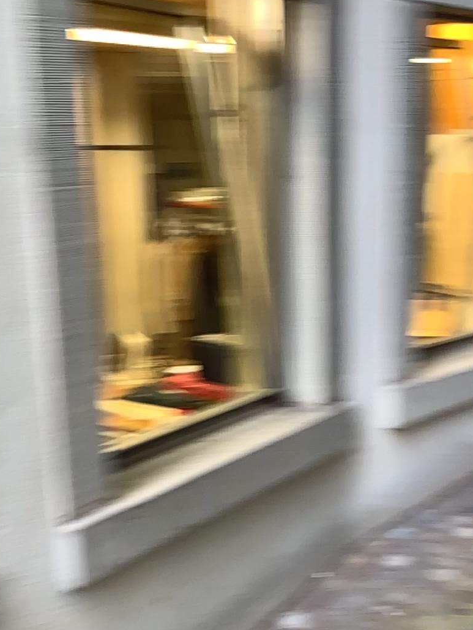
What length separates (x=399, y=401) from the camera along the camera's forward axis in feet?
11.0

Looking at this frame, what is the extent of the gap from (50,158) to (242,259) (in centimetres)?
94

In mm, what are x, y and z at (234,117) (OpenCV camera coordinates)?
(-7, -547, 2781)

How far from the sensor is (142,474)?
2.33m

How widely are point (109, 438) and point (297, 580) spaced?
2.62 ft

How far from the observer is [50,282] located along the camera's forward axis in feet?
6.57

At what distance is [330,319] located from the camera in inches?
120

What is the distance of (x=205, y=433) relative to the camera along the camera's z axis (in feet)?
8.69

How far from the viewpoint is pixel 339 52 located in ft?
9.59

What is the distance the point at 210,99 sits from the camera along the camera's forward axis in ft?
9.34

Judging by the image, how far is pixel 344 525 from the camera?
10.3 feet

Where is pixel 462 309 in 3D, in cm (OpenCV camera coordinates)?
(93, -2, 401)

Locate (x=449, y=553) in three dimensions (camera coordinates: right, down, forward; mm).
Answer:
(659, 736, 2970)

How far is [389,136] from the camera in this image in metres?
3.20
